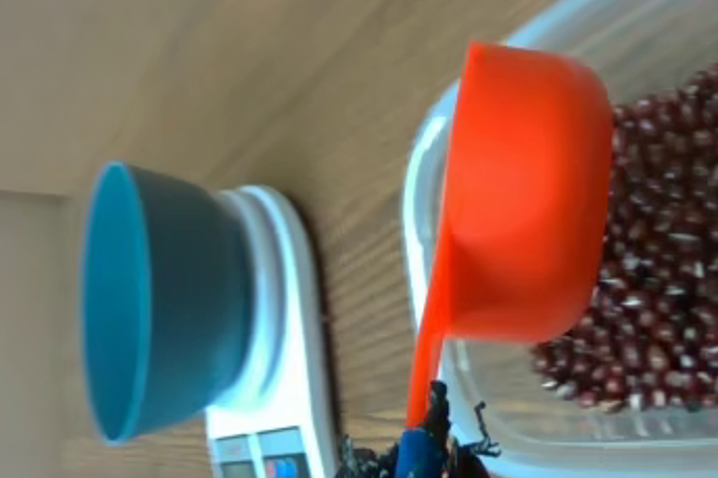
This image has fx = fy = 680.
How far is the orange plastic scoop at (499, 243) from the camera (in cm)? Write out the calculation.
Physical span ≈ 3.0 cm
Edge pixels: (438, 233), (597, 259)
Apparent span = √((597 − 438)² + (259 − 233)²) = 161 px
Distance from the camera = focal length × physical span / apparent span = 680 × 3.0 / 161 = 12.7 cm
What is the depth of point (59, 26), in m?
0.63
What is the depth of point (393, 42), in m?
0.36
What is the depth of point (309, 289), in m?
0.40
